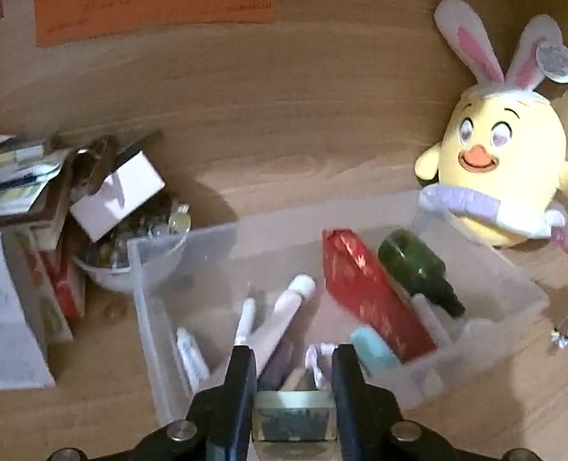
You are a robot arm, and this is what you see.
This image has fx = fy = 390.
Along the camera's viewing axis, point column 539, row 18 is 33.4 centimeters out.
Along the camera's viewing axis, point column 324, row 160 is 41.9 centimeters out.
Along the camera's viewing axis, point column 362, row 189 is 45.9 centimeters out.
Along the camera's viewing axis, point column 367, row 31 is 35.4 centimeters out.
Along the camera's viewing axis, point column 487, row 74 is 37.4 centimeters out.
Along the camera's viewing axis, point column 216, row 404 is 8.6 centimeters out.
A straight line from point column 40, row 35 to point column 324, row 160 would be 31.1 centimeters long.
